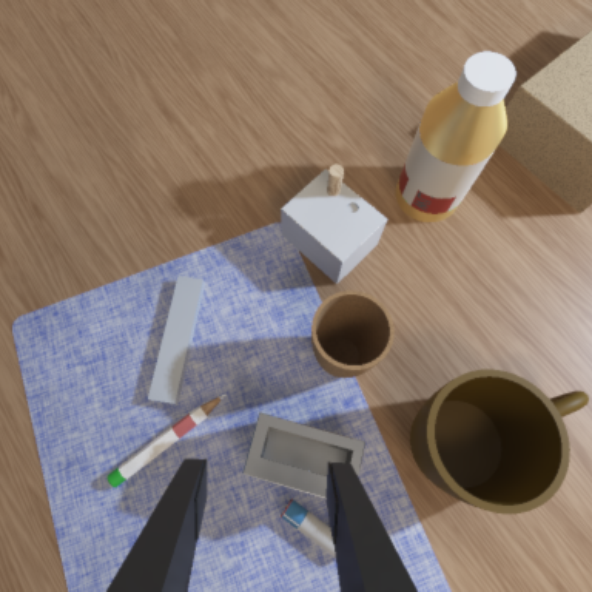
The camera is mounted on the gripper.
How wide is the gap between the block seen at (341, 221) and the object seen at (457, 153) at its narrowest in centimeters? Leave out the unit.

4

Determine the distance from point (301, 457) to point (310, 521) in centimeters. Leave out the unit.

5

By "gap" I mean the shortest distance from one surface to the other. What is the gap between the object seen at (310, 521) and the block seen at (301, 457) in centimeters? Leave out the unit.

1

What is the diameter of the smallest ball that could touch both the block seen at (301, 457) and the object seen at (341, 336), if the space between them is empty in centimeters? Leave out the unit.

4

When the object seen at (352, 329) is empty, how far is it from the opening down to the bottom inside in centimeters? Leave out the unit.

8

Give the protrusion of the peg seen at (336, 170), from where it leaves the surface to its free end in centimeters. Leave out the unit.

3

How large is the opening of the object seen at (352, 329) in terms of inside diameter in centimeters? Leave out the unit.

5

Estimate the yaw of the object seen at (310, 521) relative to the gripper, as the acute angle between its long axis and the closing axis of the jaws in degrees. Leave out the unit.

34

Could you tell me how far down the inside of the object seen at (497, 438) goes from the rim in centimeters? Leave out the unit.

7

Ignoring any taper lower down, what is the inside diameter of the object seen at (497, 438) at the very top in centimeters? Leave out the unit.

7

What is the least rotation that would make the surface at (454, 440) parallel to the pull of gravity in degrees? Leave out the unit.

90

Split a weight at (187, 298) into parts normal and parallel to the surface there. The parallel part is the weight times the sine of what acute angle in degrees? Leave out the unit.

0

